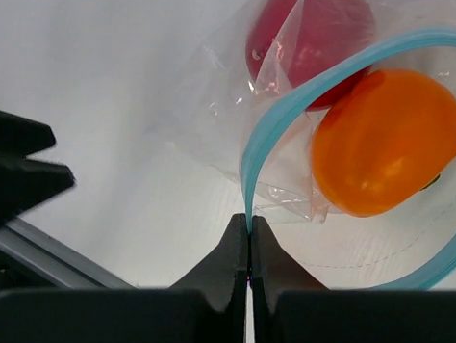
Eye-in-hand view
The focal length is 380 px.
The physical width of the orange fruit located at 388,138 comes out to 8.1 centimeters.
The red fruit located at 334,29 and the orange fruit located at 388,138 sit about 6.7 centimeters from each other.
